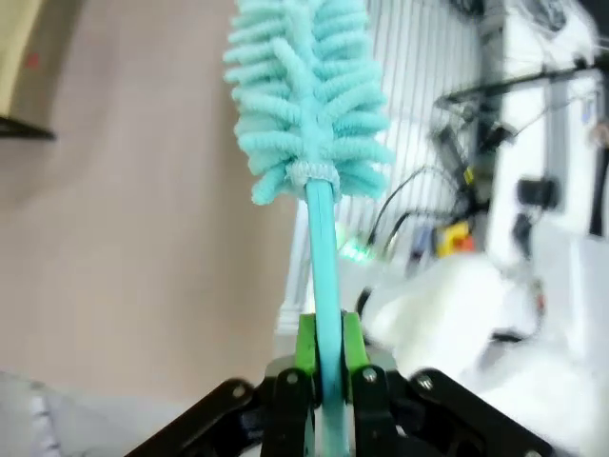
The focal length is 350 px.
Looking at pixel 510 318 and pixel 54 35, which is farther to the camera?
pixel 510 318

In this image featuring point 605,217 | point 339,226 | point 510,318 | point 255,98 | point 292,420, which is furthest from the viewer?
point 605,217

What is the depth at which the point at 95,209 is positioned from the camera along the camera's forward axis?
17.40 inches

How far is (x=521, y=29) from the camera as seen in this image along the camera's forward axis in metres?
0.716

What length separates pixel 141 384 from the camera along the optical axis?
1.617 feet

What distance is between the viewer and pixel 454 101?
603 millimetres

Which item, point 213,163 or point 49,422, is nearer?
point 213,163

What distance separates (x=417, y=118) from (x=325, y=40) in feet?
2.338

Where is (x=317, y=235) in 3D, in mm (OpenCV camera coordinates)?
(3, 1, 124)

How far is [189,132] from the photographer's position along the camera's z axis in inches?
18.70

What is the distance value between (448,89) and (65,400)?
187.4 cm

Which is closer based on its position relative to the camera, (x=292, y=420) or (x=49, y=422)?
(x=292, y=420)

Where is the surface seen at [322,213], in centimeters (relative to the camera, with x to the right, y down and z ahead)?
(0.5, -0.7, 12.3)

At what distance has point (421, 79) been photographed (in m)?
0.754

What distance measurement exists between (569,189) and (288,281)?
0.897 metres

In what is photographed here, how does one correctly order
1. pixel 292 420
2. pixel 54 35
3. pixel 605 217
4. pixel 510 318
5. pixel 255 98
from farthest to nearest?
1. pixel 605 217
2. pixel 510 318
3. pixel 54 35
4. pixel 255 98
5. pixel 292 420

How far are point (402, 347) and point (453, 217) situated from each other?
0.495 meters

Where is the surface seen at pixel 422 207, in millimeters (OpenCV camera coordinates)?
(274, -65, 797)

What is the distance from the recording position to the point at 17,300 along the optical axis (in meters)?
0.405

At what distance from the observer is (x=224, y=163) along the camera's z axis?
499mm

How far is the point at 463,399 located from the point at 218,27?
557 mm

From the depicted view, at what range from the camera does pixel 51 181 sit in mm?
411

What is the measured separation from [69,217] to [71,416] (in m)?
1.363
